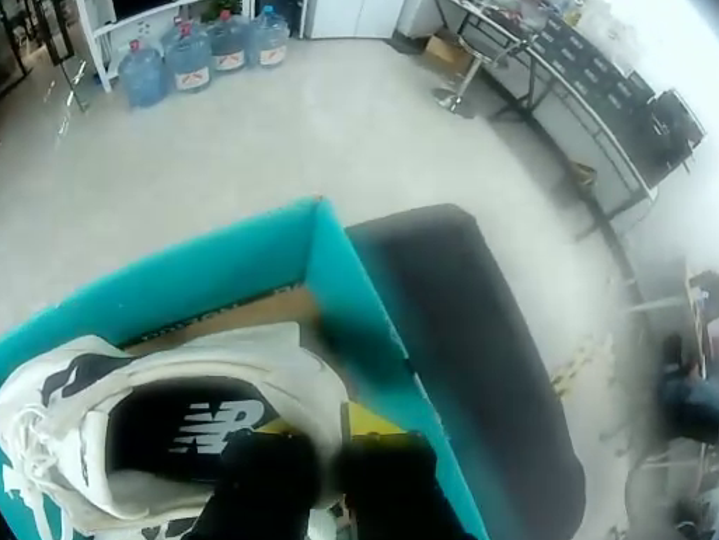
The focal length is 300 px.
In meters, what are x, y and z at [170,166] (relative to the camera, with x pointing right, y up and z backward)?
(-0.935, 0.550, -1.211)

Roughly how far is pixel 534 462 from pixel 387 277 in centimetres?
35.7

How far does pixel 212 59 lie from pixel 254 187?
3.621 ft

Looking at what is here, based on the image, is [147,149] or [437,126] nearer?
[147,149]

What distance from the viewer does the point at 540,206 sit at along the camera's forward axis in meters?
1.708

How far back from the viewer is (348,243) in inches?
7.36

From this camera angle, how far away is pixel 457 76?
76.42 inches

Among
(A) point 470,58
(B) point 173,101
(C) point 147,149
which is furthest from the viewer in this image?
(A) point 470,58

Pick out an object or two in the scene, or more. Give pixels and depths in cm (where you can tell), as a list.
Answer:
- shoe [133,427]
- shoebox [328,270]: 23.2 cm

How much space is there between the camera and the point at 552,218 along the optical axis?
5.601 feet

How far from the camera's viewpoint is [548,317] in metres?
1.391

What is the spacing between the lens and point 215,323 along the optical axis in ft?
0.925

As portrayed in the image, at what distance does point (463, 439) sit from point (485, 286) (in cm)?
20.9

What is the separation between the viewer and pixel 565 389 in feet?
4.143

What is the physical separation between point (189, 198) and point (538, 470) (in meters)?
1.493

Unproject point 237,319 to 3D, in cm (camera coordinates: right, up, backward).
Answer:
(-12.8, -5.1, -29.0)

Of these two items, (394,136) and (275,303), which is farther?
(394,136)

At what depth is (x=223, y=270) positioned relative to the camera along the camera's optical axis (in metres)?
0.208
